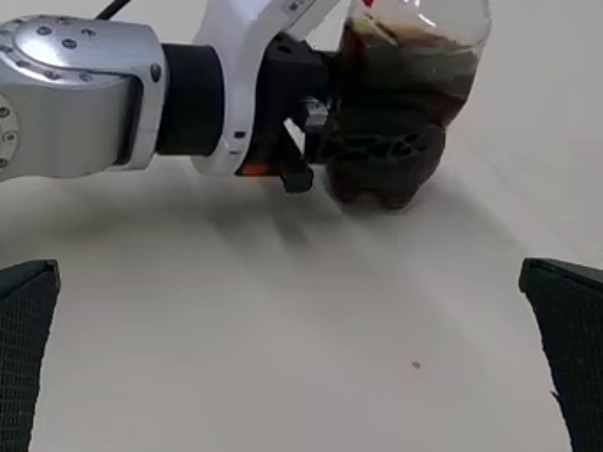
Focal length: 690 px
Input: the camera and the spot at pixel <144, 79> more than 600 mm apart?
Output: no
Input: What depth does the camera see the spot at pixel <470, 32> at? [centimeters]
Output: 31.1 cm
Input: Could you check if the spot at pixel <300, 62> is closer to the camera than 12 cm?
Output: no
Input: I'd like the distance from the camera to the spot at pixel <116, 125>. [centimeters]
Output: 26.7 cm
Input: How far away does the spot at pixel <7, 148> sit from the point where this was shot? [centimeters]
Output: 24.4 cm
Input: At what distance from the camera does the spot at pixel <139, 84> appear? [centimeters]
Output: 26.2 cm
